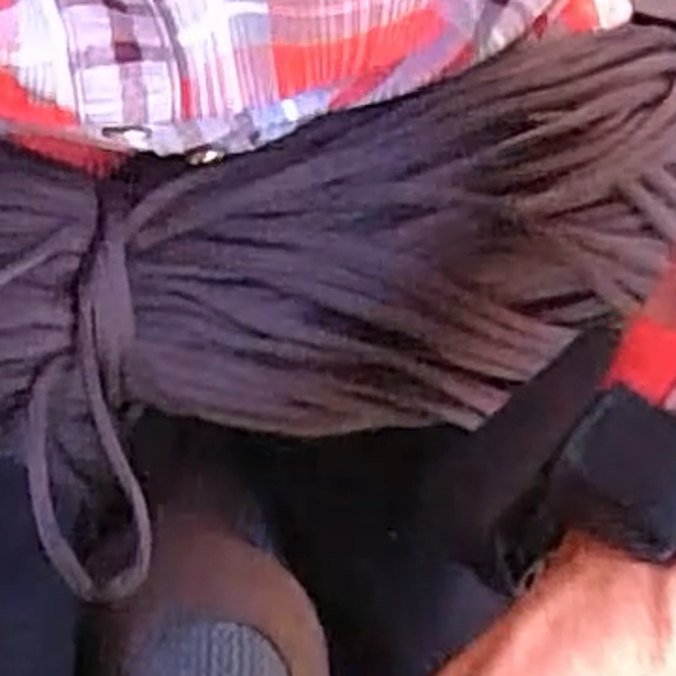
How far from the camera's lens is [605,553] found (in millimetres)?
255

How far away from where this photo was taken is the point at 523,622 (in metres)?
0.252

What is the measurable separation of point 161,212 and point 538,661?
156 mm

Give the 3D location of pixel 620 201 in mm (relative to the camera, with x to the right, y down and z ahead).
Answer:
(89, -45, 384)

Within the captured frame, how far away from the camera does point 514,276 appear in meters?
0.361

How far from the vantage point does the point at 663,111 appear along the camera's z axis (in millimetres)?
396

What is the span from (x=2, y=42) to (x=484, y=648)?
16.0 centimetres

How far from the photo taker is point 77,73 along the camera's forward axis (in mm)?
250

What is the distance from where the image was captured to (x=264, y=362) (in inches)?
13.32

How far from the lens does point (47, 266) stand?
0.316m

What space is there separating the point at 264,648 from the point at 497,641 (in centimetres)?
11.8

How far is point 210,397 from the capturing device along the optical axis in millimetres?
343

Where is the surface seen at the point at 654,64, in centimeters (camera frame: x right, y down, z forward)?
(10.7, -9.5, 40.6)

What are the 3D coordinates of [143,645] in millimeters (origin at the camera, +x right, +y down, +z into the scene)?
(-59, 90, 351)

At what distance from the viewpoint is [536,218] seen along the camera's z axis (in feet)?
1.198
